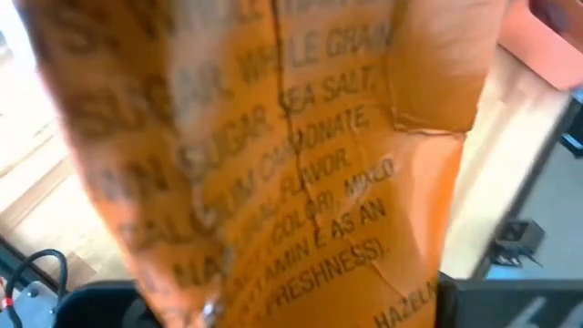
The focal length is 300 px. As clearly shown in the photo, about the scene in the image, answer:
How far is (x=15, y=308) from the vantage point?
318 millimetres

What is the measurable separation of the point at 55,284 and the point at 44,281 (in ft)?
0.04

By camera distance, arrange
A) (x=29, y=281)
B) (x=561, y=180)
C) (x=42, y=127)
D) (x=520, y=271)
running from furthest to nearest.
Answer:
1. (x=561, y=180)
2. (x=520, y=271)
3. (x=42, y=127)
4. (x=29, y=281)

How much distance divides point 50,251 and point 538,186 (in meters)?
0.71

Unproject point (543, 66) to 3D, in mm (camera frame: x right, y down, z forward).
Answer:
(430, -172, 503)

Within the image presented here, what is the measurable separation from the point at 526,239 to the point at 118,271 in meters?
0.54

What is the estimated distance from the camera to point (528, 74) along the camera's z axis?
1.731ft

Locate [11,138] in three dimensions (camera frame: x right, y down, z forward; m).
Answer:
(-0.352, -0.035, 0.364)

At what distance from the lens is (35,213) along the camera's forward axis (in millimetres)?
353

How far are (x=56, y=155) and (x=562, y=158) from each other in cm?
78.0

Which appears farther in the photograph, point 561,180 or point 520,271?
point 561,180

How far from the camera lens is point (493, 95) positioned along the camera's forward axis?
0.51 metres

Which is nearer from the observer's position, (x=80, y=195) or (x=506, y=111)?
(x=80, y=195)

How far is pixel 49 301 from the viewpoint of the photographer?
32.6cm

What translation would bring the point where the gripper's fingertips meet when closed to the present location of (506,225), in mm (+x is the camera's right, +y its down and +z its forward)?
(315, 71, 338)

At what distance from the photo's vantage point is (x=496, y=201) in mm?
467

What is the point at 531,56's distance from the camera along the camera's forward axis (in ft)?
1.64

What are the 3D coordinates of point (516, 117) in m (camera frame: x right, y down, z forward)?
(0.384, -0.085, 0.505)

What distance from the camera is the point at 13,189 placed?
1.160 ft

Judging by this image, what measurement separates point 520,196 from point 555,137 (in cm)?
13.7

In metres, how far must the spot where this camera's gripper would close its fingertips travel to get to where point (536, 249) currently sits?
0.45

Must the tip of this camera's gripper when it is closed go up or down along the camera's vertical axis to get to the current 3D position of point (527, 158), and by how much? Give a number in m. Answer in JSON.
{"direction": "up", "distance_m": 0.033}

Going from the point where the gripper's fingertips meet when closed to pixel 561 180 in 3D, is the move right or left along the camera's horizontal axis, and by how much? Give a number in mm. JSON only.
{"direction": "right", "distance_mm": 446}

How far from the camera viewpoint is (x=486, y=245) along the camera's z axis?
0.45 m

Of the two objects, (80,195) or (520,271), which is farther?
(520,271)

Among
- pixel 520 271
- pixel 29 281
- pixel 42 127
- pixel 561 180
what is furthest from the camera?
pixel 561 180

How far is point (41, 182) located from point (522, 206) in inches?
27.29
